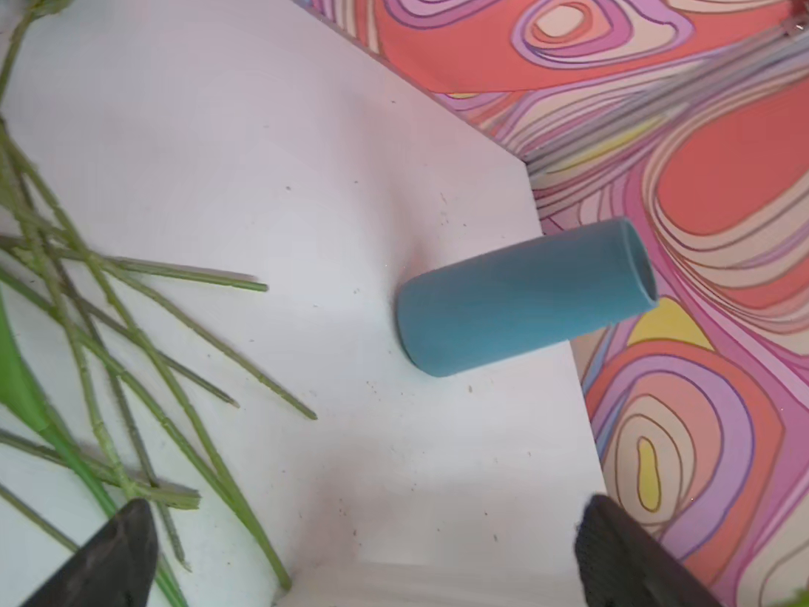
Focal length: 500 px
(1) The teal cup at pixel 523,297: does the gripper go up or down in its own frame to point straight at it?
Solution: Down
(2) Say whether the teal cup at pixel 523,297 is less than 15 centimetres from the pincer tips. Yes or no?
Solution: No
